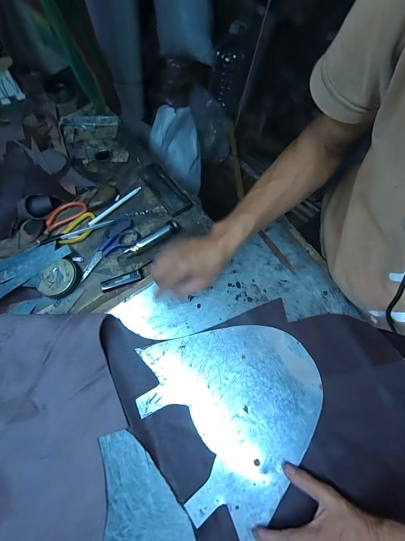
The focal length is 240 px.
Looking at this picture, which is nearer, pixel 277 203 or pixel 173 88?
pixel 277 203

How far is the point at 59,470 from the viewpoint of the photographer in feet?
1.15

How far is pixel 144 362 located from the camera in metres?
0.40

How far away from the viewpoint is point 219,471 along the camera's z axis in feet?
1.14

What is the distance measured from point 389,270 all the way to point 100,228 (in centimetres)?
50.9

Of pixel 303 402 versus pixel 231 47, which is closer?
pixel 303 402

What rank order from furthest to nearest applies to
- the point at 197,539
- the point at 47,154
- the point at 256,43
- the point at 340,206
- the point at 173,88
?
the point at 173,88, the point at 256,43, the point at 47,154, the point at 340,206, the point at 197,539

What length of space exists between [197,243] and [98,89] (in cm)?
59.2

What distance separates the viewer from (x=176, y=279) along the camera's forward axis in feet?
1.17

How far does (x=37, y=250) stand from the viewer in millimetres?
477

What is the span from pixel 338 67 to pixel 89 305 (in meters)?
0.49

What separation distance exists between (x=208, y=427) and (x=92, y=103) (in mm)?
807

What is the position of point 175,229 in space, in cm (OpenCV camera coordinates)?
(-5.7, -8.6, 49.3)

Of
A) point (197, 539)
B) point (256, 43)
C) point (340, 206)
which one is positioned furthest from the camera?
point (256, 43)

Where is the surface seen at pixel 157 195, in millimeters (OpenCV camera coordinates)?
(-102, -168, 530)

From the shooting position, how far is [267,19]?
114.0 centimetres

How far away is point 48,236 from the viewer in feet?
1.62

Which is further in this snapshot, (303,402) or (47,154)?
(47,154)

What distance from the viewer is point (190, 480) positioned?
34.5cm

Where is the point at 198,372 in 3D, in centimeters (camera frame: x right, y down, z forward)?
(-0.6, 17.0, 39.3)

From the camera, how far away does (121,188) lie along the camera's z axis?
21.49 inches

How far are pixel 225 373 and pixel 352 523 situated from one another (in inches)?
9.22

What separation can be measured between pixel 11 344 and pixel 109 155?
478mm
